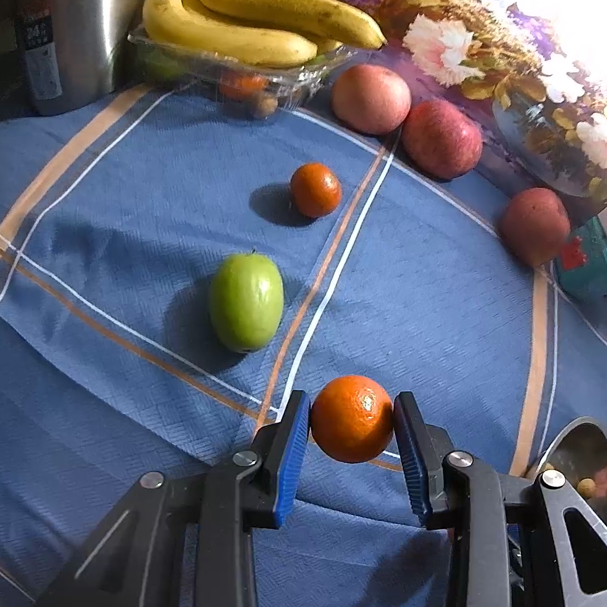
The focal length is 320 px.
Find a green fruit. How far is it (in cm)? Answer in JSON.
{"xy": [247, 285], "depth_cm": 14.2}
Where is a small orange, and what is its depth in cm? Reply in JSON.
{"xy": [315, 187], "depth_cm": 18.3}
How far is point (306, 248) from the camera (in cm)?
19.9
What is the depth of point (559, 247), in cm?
25.9
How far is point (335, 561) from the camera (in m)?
0.146
